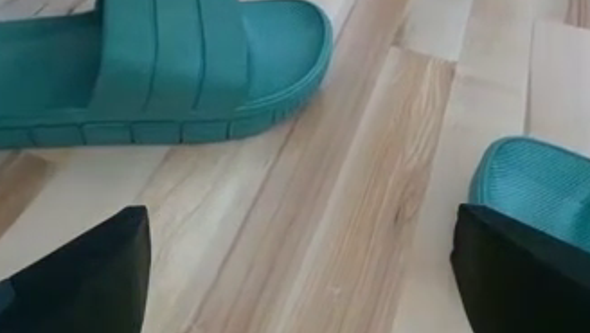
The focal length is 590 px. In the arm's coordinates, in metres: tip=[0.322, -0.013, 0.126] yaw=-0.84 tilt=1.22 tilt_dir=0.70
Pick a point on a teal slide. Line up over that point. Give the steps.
Teal slide: at (187, 63)
Spot straight below the gripper: below the image
Error right in the image ≈ -0.035 m
Error up in the image ≈ 0.167 m
Image right, in the arm's axes = (cos(yaw), sin(yaw)) = (cos(-0.84), sin(-0.84)) = (0.667, -0.745)
Image up, in the arm's axes = (-sin(yaw), cos(yaw)) = (0.745, 0.667)
Move = error right * image right + error up * image up = -0.035 * (0.667, -0.745) + 0.167 * (0.745, 0.667) = (0.101, 0.137) m
Target = tip + move = (0.322, -0.013) + (0.101, 0.137) = (0.423, 0.124) m
Length of the move = sqrt(0.101^2 + 0.137^2) = 0.170 m
Lined up already (within 0.02 m)? 0.170 >= 0.02, so no
